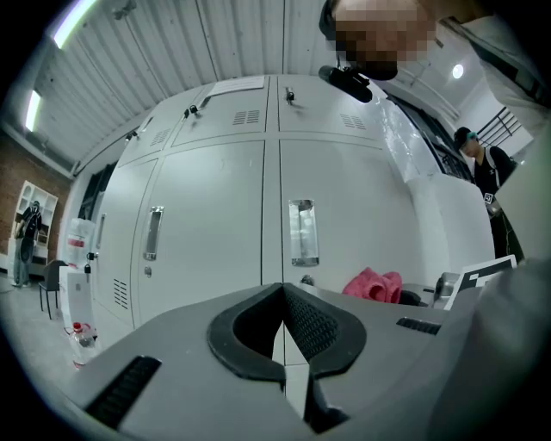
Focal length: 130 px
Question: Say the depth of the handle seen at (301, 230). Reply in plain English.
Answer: Approximately 7.9 inches.

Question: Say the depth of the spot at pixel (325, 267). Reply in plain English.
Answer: Approximately 7.2 inches.

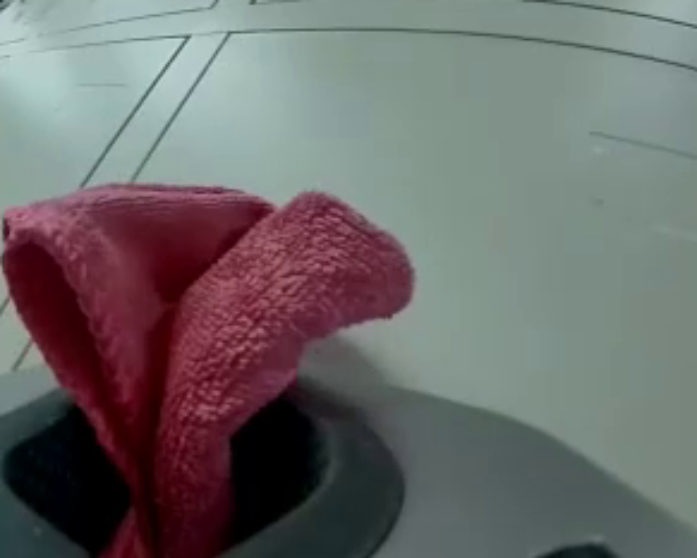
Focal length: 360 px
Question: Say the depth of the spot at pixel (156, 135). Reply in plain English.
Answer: Approximately 5.9 inches.

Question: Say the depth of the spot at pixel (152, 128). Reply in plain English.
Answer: Approximately 6.0 inches.

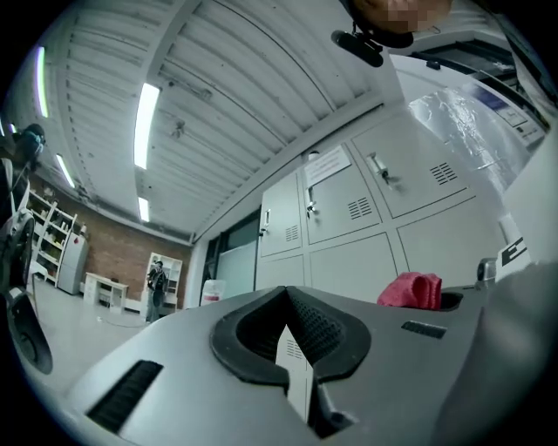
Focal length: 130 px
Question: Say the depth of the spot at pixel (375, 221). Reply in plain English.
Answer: Approximately 13.5 inches.

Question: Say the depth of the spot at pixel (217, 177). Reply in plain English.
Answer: Approximately 80.6 inches.

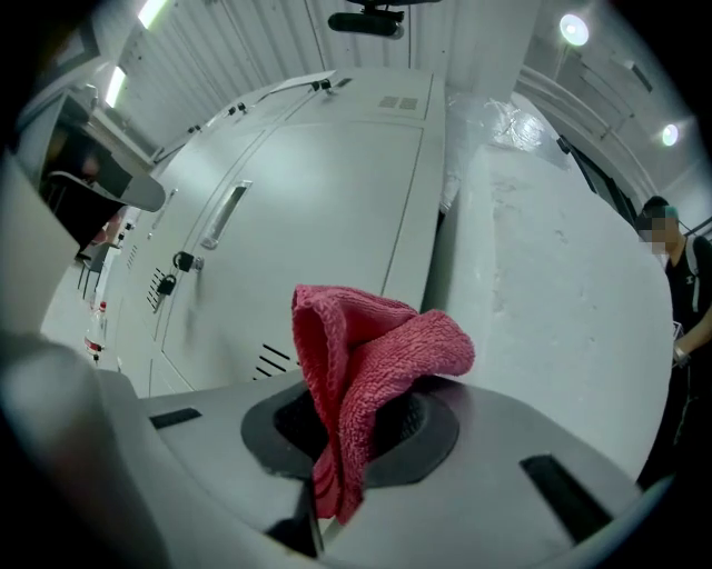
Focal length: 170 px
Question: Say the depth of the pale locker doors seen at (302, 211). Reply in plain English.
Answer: Approximately 6.2 inches.

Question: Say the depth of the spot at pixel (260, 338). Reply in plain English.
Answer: Approximately 5.1 inches.

